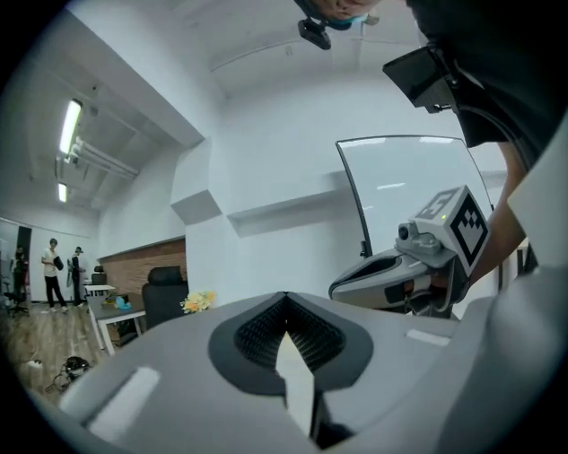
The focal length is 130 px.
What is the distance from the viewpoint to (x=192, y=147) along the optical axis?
3.067 ft

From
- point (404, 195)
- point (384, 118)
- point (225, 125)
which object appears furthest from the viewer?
point (225, 125)

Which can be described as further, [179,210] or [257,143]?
[257,143]

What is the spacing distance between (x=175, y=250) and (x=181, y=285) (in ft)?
1.371

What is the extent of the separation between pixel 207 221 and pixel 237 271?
43.4 cm

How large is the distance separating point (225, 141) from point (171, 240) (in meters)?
1.097

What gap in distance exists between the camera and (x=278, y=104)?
1.042 meters

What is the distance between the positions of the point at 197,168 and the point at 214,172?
14.5 cm

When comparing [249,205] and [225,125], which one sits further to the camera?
[225,125]

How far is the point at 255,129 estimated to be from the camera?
3.369ft

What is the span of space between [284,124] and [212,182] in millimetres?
753

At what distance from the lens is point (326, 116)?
91.2 cm

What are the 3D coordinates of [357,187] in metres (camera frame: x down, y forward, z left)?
(-0.199, 0.627, -0.373)

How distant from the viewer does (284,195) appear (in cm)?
86.1

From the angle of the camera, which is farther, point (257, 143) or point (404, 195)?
point (257, 143)

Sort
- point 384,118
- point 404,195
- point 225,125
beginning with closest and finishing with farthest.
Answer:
point 404,195 < point 384,118 < point 225,125

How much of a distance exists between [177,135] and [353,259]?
162.4 cm

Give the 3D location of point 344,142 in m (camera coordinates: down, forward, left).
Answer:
(-0.494, 0.677, -0.349)

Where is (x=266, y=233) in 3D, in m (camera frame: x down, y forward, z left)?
(0.051, 1.012, 0.128)

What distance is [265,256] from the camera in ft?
3.232

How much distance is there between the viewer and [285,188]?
0.868m

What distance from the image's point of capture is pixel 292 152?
35.72 inches

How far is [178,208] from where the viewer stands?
877 mm
